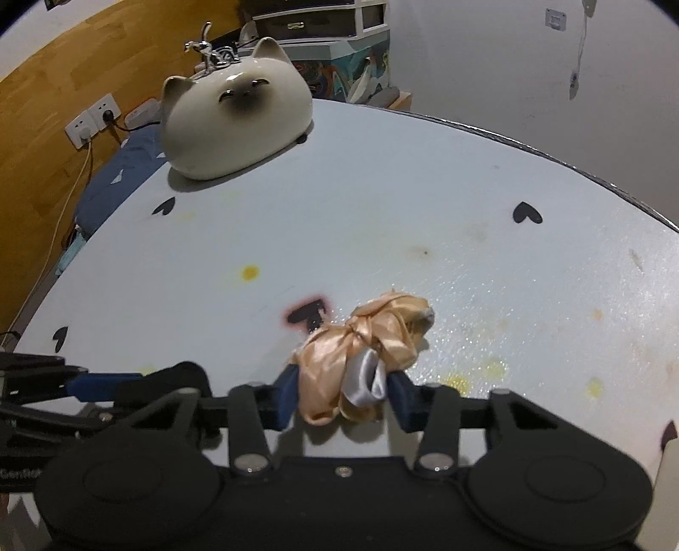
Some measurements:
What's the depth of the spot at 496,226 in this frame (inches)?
9.1 inches

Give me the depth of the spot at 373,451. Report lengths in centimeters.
15.8 centimeters

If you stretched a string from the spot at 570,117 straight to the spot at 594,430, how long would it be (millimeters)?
895 millimeters

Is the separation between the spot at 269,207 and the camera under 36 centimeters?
yes

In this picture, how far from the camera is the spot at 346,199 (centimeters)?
26.3 centimeters

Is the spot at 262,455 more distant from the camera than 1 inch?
yes

